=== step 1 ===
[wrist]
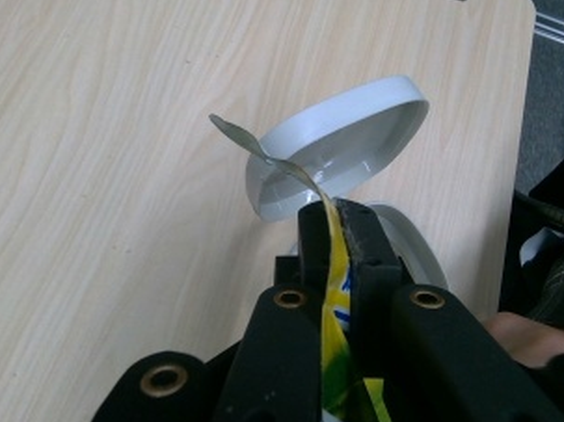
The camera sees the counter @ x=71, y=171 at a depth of 30.2 centimeters.
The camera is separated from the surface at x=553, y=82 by 114.5 centimeters.
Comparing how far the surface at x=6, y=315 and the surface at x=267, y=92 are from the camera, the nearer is the surface at x=6, y=315.
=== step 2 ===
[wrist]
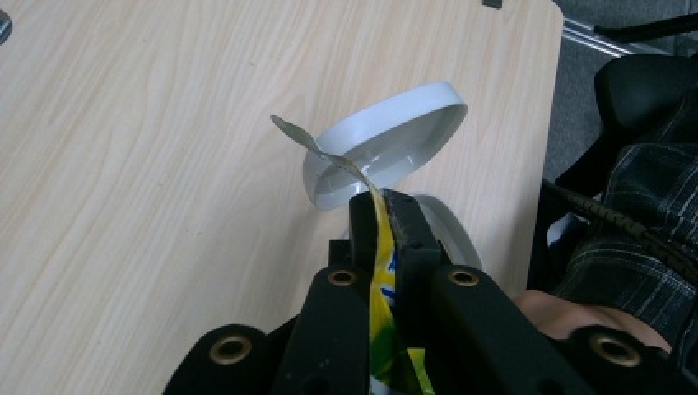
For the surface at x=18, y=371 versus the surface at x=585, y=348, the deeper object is the surface at x=18, y=371.
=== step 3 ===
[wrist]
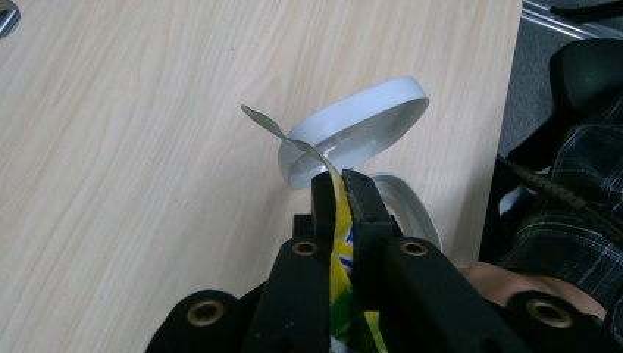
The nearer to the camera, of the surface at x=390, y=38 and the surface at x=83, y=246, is the surface at x=83, y=246.
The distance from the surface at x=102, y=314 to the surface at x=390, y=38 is 37.8 centimeters.
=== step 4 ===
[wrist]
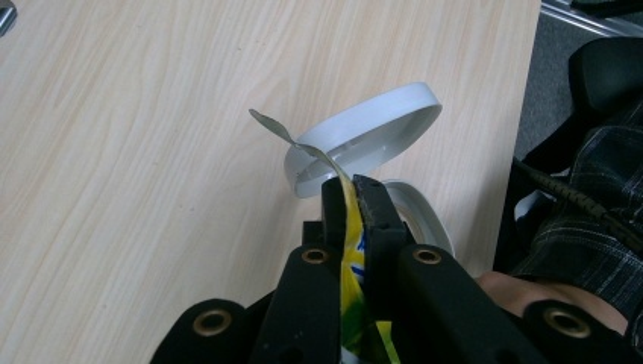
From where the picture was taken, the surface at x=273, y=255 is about 28.5 centimeters away.
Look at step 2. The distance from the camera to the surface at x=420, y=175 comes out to 32.0 centimeters.
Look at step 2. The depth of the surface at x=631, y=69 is 35.3 centimeters.
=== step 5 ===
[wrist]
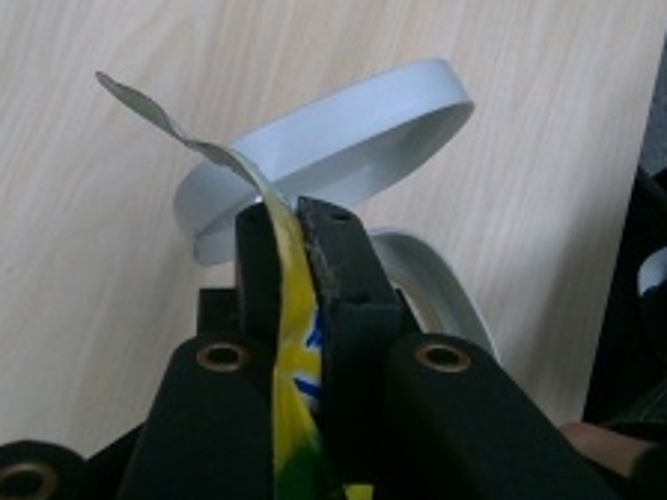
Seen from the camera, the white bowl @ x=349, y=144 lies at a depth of 13.2 centimeters.
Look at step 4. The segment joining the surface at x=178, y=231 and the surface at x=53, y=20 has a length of 23.8 centimeters.
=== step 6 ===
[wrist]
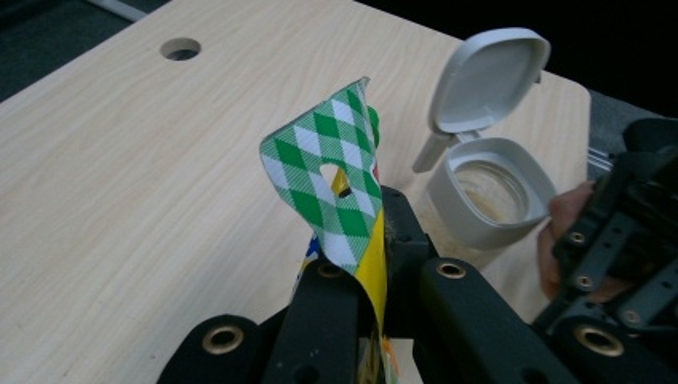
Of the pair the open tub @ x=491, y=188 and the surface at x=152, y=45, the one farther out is the surface at x=152, y=45.
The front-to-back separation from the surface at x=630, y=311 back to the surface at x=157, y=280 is 12.7 centimeters.
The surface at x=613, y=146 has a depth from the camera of 137.7 centimeters.
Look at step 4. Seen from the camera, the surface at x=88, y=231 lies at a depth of 27.6 centimeters.
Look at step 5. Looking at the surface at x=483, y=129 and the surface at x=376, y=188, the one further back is the surface at x=483, y=129.
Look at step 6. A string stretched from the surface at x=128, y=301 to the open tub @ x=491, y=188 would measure 30.1 centimeters.
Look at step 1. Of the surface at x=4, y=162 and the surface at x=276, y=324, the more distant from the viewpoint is the surface at x=4, y=162.
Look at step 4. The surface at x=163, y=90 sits 30.6 centimeters from the camera.
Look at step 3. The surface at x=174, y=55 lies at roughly 31.7 centimeters from the camera.
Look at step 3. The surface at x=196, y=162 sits 29.6 centimeters from the camera.
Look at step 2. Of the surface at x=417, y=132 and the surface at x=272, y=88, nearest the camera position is the surface at x=417, y=132.
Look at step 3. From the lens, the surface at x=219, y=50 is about 32.3 centimeters away.
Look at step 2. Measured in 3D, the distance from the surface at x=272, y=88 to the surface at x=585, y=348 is 31.4 centimeters.
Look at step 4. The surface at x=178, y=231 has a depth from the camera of 28.2 centimeters.
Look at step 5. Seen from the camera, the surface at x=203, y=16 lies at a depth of 31.4 centimeters.
